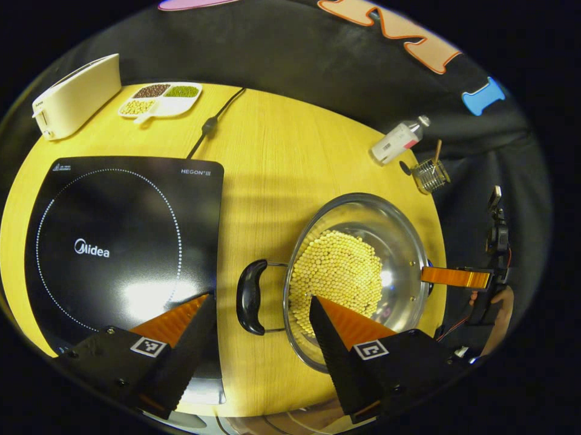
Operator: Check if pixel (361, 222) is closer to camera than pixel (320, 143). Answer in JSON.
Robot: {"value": true}
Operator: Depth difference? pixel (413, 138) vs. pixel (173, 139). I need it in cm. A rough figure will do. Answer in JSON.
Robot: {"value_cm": 7}
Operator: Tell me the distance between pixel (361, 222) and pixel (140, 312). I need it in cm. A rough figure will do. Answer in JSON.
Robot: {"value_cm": 29}
